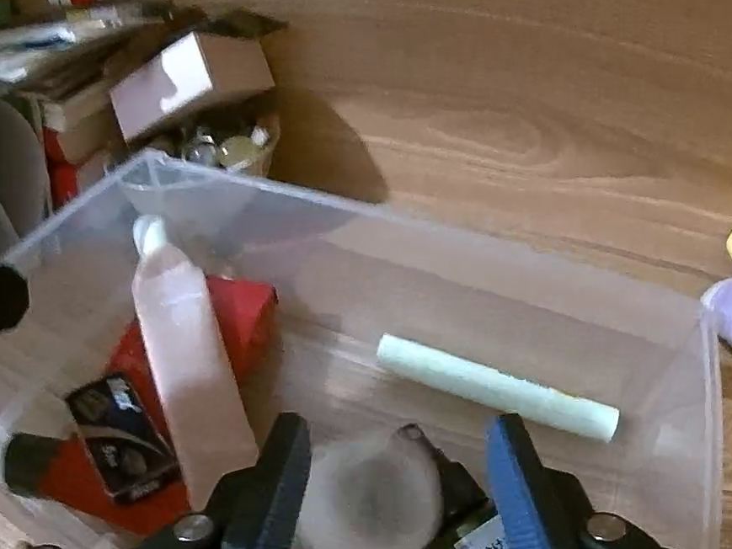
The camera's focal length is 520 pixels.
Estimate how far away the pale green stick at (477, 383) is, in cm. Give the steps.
Actual size ≈ 10.7 cm
Edges: (376, 350), (615, 429)
Size in pixels = √((615 - 376)² + (429 - 350)²) = 252 px
Depth = focal length × actual size / size in pixels = 520 × 10.7 / 252 = 22.1 cm
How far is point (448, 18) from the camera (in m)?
0.25
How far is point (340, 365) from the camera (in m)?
0.24
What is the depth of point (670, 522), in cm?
13.2
